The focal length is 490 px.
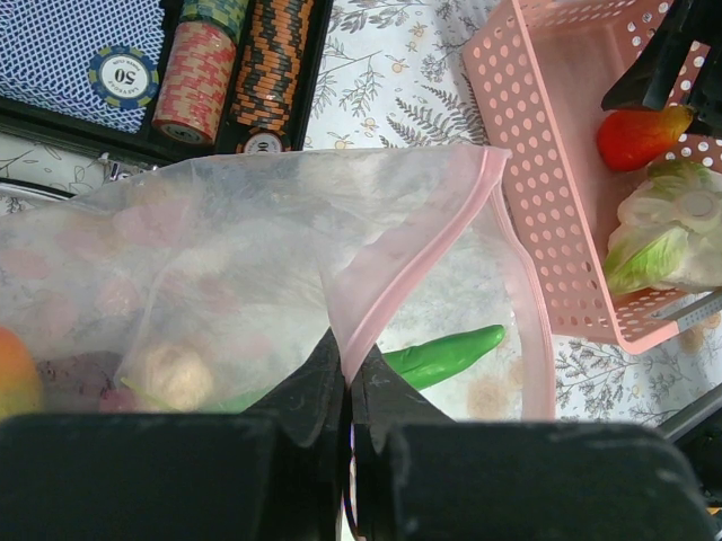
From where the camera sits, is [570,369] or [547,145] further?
[570,369]

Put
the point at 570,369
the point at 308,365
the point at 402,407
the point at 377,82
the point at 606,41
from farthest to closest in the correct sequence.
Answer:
1. the point at 606,41
2. the point at 570,369
3. the point at 377,82
4. the point at 308,365
5. the point at 402,407

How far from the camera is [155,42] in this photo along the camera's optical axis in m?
0.31

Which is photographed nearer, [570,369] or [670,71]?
[670,71]

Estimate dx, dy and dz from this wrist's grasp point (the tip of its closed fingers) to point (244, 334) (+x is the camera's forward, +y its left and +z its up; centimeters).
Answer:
(14.6, 6.7, -1.9)

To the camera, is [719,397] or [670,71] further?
[719,397]

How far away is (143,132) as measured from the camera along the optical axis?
30.7cm

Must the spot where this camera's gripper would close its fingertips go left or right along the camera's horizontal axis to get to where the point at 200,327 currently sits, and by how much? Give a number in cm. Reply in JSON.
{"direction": "left", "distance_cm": 9.4}

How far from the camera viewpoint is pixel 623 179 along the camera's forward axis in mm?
483

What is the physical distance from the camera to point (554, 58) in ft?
1.53

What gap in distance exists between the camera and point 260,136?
33.6 cm

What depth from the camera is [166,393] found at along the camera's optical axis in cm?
27.4

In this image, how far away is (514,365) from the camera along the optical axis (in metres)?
0.42

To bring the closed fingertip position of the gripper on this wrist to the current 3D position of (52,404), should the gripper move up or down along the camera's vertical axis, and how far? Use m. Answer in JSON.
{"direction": "down", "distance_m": 0.060}

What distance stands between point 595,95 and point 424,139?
202 millimetres

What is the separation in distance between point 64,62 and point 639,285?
46.6 centimetres

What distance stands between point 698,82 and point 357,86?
0.25 meters

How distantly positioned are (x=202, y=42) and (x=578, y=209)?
279 millimetres

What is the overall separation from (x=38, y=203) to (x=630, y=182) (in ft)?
1.67

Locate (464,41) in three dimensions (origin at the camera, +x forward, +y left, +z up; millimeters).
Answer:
(431, -91, 204)

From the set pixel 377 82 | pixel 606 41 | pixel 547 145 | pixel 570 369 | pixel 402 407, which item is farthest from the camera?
pixel 606 41

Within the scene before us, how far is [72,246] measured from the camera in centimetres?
30.3

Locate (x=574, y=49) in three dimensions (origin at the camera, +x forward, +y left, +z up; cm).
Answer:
(47.7, -21.0, 21.7)

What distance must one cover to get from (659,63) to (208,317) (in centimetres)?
37.2

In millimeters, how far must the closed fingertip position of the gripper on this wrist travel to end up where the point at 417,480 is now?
117

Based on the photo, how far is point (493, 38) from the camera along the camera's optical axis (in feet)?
1.23

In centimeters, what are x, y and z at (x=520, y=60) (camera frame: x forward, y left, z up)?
(35.7, -11.7, 15.5)
